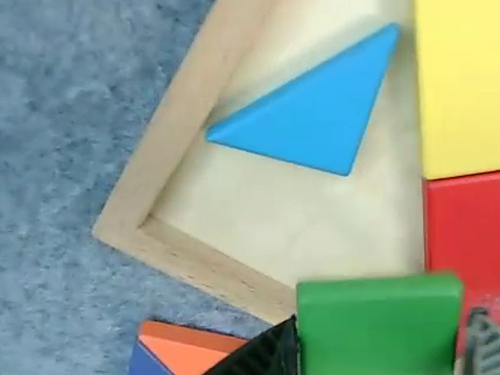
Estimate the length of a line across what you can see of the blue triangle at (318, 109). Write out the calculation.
Real size ≈ 2.4 cm
Opposite edges: (299, 75), (351, 167)
Apparent size = √((351 - 299)² + (167 - 75)²) = 106 px
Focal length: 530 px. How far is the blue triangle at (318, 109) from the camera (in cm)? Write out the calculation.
Distance = focal length × real size / apparent size = 530 × 2.4 / 106 = 12.0 cm
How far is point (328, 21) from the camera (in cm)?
11.1
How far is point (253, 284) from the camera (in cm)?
14.6
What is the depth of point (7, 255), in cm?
15.0
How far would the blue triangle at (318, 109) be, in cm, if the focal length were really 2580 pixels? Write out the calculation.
Distance = focal length × real size / apparent size = 2580 × 2.4 / 106 = 58.4 cm
